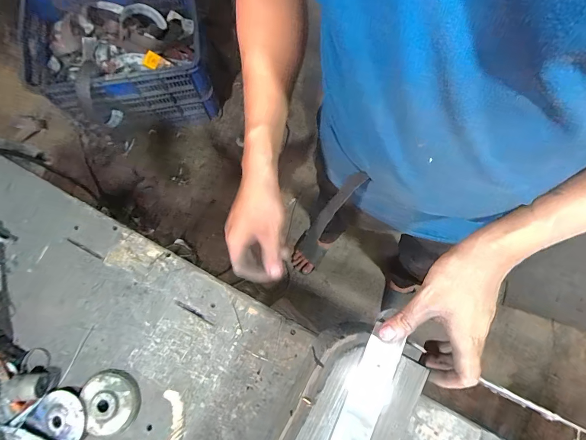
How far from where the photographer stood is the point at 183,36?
1362 mm

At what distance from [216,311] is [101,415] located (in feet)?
0.642

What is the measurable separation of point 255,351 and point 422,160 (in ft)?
1.161

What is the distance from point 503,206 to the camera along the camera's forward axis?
302 millimetres

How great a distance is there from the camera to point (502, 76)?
18.9cm

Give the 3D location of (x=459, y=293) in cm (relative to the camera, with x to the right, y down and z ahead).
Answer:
(15.5, 6.9, 30.7)

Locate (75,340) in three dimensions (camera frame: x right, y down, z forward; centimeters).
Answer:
(-31.4, 17.4, 47.5)

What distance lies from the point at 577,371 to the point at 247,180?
63.13 inches

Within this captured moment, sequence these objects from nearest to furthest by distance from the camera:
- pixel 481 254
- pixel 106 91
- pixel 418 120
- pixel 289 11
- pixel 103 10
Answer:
pixel 418 120 < pixel 481 254 < pixel 289 11 < pixel 106 91 < pixel 103 10

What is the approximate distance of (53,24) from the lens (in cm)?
123.3

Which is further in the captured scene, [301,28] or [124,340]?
[124,340]

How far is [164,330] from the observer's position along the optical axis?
0.481m

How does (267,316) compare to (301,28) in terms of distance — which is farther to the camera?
(267,316)

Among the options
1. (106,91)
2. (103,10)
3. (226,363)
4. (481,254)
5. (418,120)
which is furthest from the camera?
(103,10)

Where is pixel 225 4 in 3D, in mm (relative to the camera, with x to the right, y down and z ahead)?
(-334, -1066, 1635)

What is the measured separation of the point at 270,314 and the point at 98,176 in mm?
1303

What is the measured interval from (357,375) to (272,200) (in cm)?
21.1

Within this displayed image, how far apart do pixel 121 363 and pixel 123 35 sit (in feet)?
4.202

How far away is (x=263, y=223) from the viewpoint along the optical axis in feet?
1.287

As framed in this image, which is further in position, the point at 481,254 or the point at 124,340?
the point at 124,340

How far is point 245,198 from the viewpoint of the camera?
40.0cm

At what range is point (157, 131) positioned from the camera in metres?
1.442

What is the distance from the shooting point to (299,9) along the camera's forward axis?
0.399 metres
